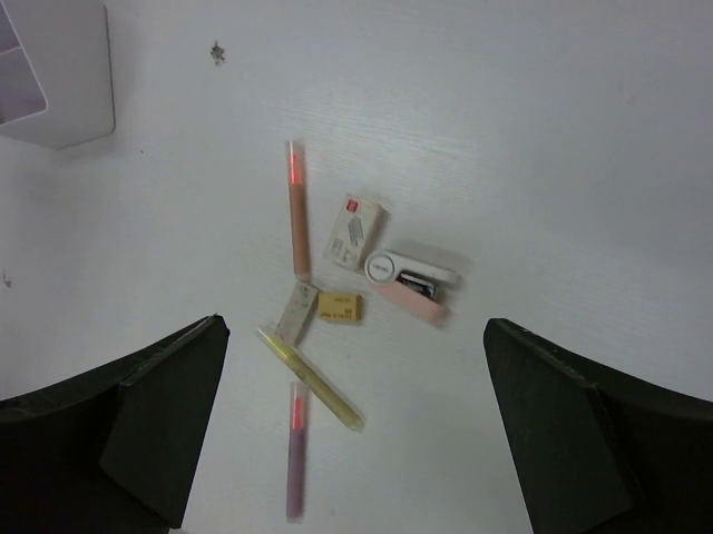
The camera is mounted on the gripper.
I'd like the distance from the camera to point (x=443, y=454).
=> 331 mm.
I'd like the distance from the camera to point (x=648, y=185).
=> 291 mm.
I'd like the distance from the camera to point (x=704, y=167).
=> 281 mm.
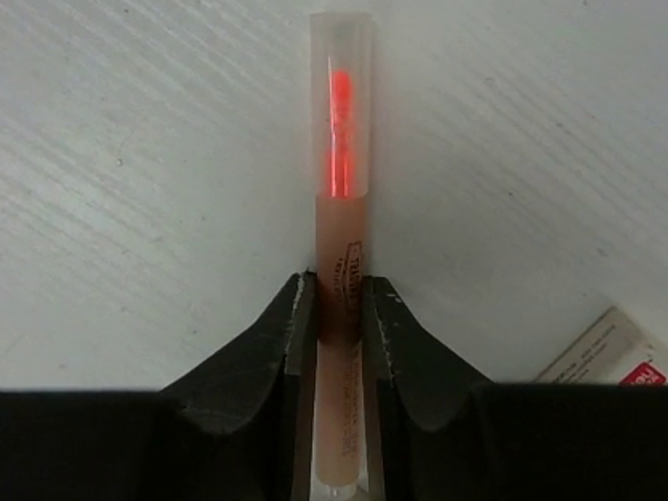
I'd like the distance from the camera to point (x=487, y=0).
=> 126 mm.
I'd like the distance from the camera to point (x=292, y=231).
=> 146 mm.
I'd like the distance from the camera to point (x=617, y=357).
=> 140 mm.
